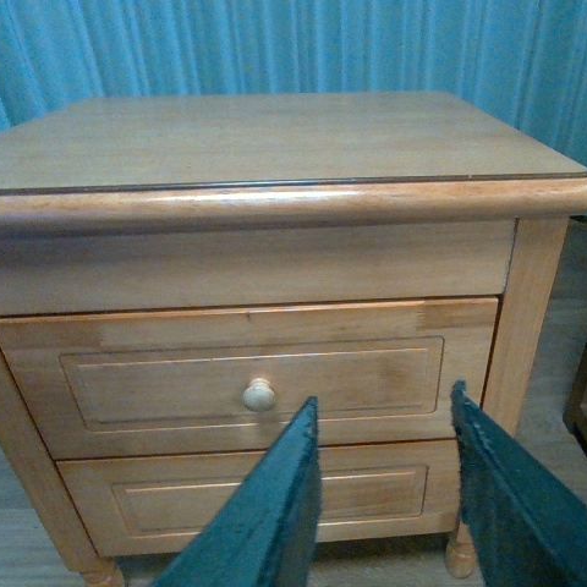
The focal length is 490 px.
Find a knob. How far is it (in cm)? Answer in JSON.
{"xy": [261, 395], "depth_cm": 37.7}
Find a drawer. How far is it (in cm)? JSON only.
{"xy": [253, 372], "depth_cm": 38.2}
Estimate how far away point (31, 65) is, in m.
1.117
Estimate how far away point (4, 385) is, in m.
0.369
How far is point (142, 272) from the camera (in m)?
0.330
